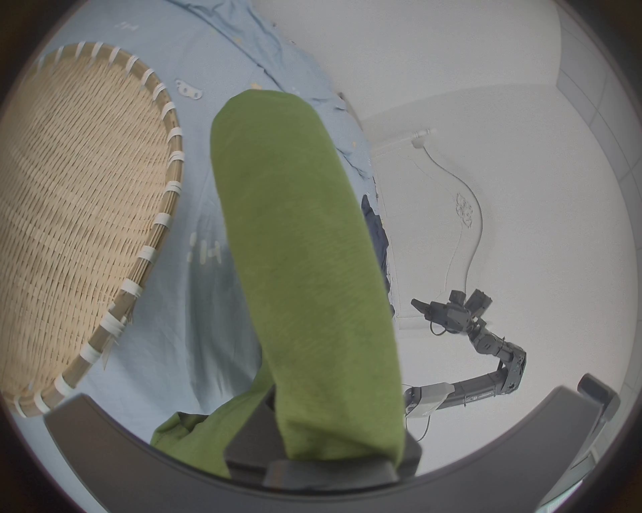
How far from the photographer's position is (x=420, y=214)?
3.350ft

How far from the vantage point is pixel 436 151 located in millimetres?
986

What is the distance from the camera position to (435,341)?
864mm

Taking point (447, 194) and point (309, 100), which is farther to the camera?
point (447, 194)

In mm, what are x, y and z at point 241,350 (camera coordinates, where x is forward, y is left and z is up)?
(191, 100, -119)

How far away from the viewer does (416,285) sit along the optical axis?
983 mm

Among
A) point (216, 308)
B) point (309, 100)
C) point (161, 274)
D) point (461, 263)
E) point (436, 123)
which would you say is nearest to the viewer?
point (161, 274)

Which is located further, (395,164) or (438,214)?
(395,164)

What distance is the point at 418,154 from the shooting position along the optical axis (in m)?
1.060

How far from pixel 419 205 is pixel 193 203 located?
3.961 ft

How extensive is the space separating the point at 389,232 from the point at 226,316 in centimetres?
113.0

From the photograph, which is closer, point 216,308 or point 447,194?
point 216,308

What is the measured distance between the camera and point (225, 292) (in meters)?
0.190

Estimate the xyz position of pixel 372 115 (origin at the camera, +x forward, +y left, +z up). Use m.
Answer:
(1.406, -0.520, 1.423)

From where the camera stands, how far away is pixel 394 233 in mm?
1106

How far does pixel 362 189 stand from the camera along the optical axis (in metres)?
0.864

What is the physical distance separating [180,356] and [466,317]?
0.482 m

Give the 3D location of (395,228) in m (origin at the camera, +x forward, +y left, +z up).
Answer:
(1.107, -0.503, 0.193)

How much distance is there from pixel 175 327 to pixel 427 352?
3.958 feet

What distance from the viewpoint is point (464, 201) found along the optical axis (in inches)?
33.96

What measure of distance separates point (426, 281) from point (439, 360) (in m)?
0.506

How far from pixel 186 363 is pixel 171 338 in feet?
0.101

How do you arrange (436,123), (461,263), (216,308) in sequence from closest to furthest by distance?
1. (216,308)
2. (461,263)
3. (436,123)
